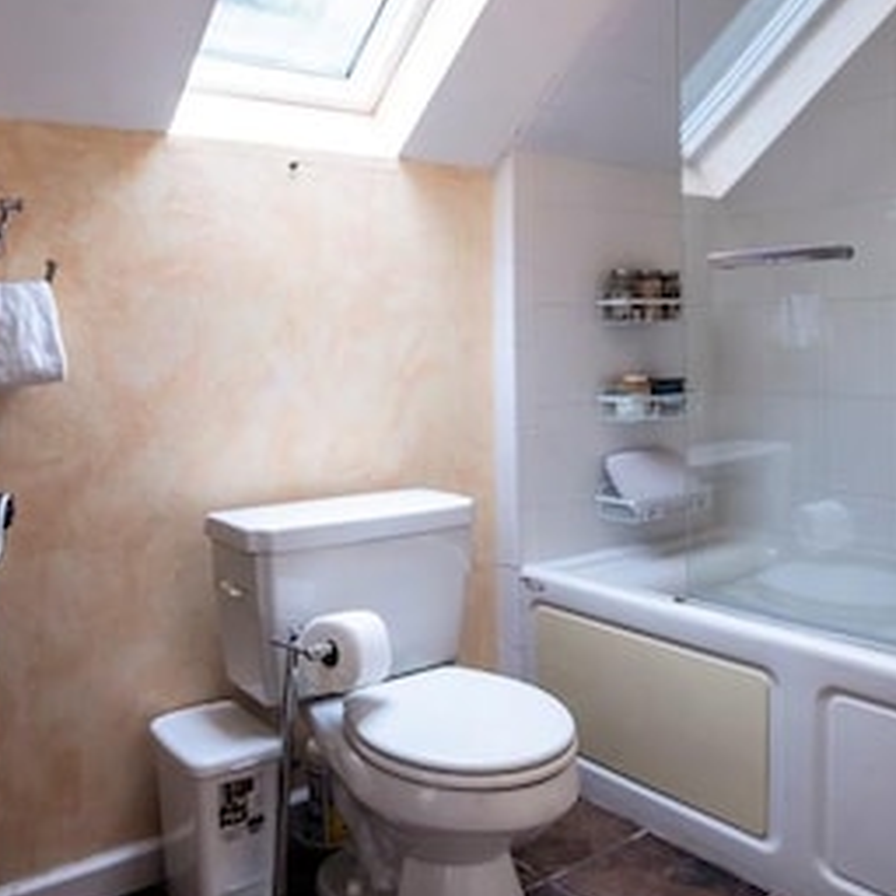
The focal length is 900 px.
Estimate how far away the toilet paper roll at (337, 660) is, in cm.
167.0
